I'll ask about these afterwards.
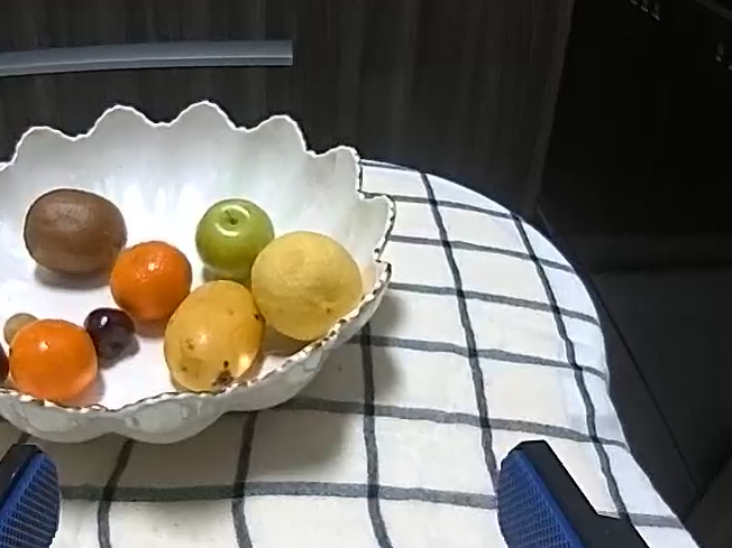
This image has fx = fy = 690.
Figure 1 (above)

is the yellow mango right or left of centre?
Left.
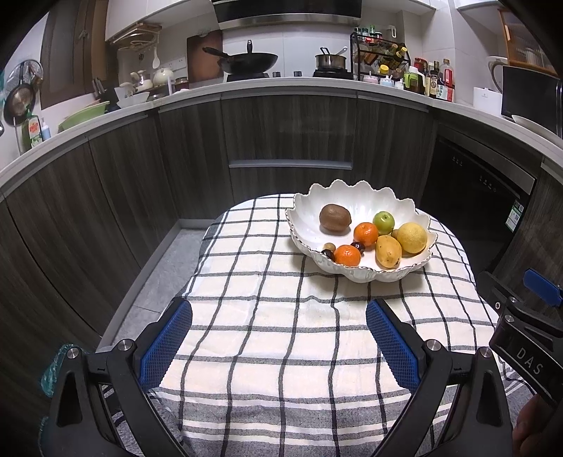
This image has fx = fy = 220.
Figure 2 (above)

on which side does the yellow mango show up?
Right.
